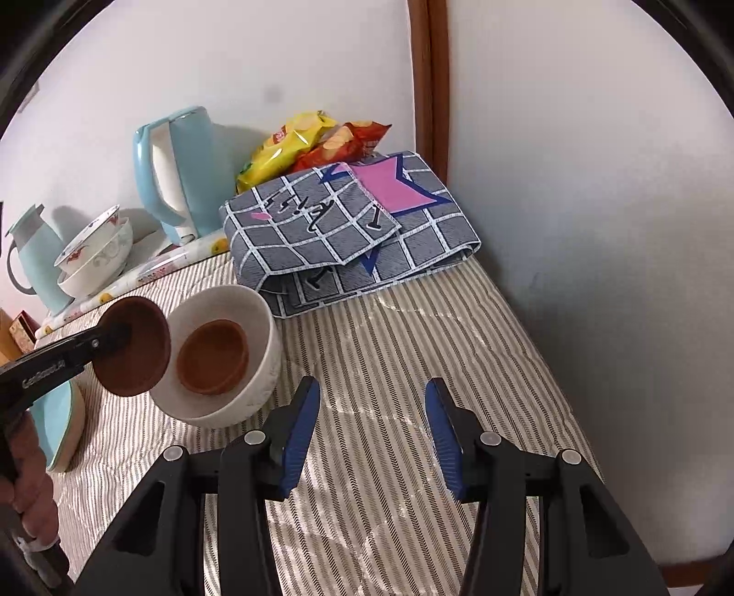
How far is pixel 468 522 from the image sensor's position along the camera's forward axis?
148 mm

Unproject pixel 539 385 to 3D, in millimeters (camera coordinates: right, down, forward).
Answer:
(144, 63, 208)

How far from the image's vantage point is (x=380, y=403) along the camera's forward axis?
21.2cm

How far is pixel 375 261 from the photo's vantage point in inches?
11.53

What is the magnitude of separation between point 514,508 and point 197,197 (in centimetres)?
43.9

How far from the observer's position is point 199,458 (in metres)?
0.065

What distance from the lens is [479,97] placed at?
1.045ft

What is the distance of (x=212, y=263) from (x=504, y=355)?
0.369m

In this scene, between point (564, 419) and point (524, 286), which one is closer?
point (564, 419)

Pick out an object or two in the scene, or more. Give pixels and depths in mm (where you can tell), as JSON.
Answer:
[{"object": "wooden post", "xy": [429, 78], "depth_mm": 372}, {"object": "held brown bowl", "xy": [137, 353], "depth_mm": 146}, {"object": "white bowl", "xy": [263, 330]}, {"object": "blue flask", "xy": [34, 257]}]

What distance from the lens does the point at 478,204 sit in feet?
1.490

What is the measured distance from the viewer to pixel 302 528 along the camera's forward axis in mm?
151

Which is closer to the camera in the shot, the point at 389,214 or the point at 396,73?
the point at 389,214

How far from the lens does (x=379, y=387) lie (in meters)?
0.221

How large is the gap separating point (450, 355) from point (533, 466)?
0.573 ft

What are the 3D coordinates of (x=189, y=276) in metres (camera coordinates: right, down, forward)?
(-0.251, -0.050, 0.327)

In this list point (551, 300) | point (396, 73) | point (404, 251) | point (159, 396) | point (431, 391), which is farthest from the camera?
point (396, 73)

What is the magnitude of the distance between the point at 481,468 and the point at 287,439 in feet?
0.184
